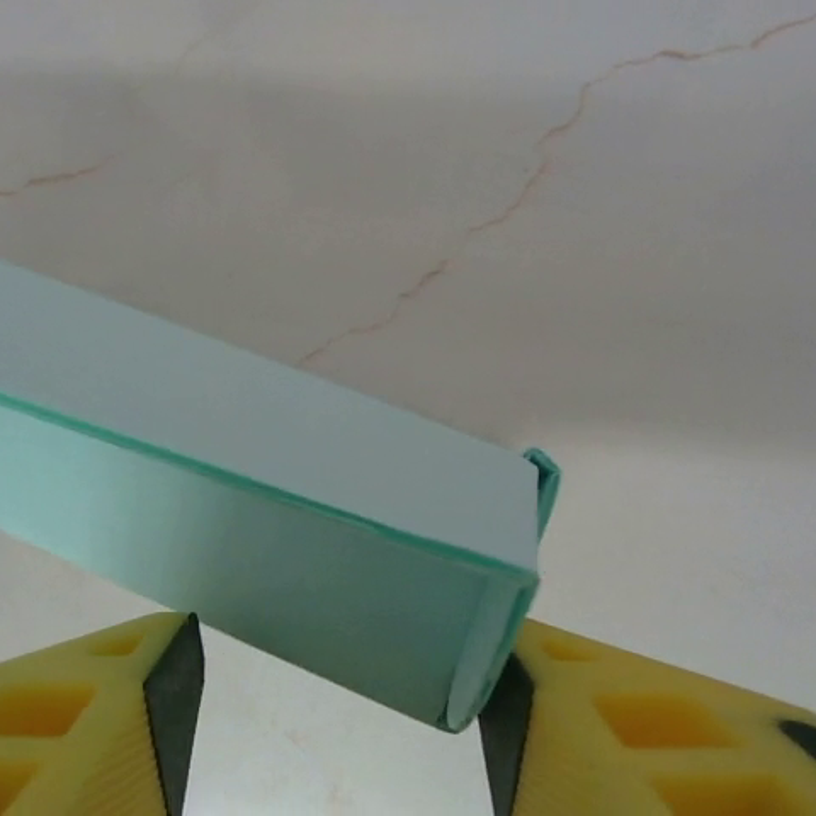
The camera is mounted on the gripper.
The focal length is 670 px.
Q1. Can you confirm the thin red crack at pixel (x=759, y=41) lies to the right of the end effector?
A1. yes

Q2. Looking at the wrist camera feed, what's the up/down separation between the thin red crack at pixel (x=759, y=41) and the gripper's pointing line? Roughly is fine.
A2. up by 8 cm

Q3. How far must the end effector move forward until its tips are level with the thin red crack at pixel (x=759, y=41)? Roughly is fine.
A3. 16 cm

